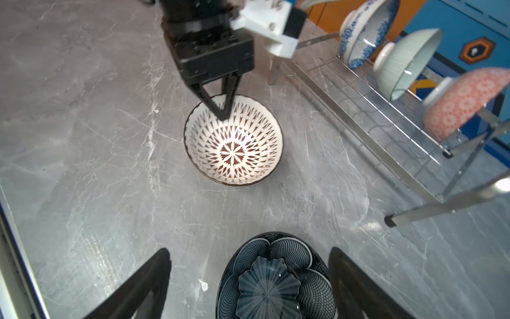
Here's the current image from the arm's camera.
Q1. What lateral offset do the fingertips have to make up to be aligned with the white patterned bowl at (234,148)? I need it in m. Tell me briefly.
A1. Estimate: 0.023 m left.

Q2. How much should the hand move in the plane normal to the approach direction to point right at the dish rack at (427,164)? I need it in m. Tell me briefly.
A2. You'd move 0.346 m right and 0.082 m down.

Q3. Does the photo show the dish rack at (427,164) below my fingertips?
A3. No.

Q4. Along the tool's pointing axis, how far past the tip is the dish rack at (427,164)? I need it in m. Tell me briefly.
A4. About 0.246 m.

